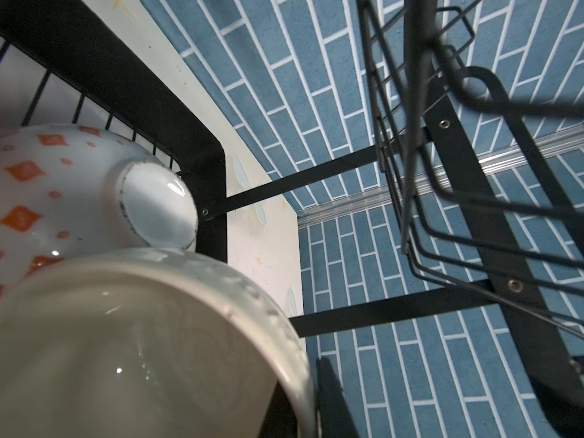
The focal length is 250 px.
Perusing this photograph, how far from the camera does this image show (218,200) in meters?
0.211

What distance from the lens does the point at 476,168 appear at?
0.136m

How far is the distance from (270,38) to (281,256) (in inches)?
12.91

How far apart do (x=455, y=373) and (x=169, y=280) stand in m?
0.527

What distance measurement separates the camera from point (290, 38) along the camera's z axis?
0.350m

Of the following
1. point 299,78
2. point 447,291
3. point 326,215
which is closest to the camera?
point 447,291

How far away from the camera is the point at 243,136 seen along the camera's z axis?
0.478 meters

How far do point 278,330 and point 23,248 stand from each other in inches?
3.94

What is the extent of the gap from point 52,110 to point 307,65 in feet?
1.032

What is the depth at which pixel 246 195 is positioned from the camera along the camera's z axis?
199mm

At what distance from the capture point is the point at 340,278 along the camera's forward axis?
0.581 meters

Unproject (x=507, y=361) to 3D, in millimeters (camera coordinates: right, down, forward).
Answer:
(364, 225, 389)

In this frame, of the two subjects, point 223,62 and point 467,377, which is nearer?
point 223,62

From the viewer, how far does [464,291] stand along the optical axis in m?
0.124

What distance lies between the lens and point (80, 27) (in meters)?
0.143

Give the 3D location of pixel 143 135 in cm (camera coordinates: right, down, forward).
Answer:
(-12.0, -6.3, 21.0)

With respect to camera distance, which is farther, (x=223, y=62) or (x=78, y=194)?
(x=223, y=62)

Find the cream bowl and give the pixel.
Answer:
[130, 341]
